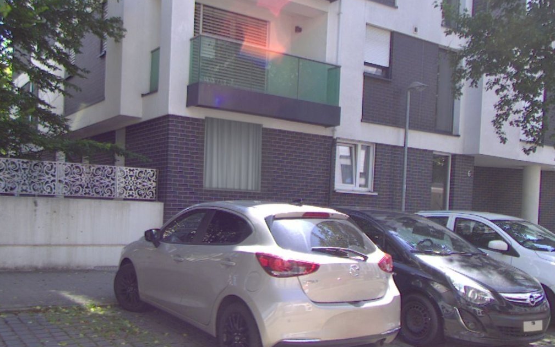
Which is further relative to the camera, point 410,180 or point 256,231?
point 410,180

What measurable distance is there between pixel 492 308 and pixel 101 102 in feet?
30.8

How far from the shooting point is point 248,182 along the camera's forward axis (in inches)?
474

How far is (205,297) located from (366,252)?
1550 millimetres

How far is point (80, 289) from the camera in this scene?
24.1 feet

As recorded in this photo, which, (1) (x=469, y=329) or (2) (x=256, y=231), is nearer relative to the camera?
(2) (x=256, y=231)

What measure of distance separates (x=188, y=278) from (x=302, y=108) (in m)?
7.58

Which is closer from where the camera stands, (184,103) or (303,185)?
(184,103)

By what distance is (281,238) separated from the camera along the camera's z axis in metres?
4.68

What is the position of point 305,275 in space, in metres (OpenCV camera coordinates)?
(0.23, 0.82, 4.52)

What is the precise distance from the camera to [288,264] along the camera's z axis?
14.9 feet

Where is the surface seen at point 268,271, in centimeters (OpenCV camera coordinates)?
(-7, 79, 453)

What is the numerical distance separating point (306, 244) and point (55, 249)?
261 inches

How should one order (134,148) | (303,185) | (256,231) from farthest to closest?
(303,185)
(134,148)
(256,231)

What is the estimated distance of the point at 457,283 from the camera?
5933 mm

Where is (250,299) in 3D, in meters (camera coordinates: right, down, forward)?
(-0.23, 1.02, 4.50)

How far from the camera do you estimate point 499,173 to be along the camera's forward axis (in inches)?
807

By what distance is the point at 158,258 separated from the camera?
19.0 ft

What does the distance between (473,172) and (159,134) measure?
13.0 m

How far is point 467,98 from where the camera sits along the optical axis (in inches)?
653

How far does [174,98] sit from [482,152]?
10617 millimetres

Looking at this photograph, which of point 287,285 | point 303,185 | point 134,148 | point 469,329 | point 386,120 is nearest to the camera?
point 287,285

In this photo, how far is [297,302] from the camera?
443 cm
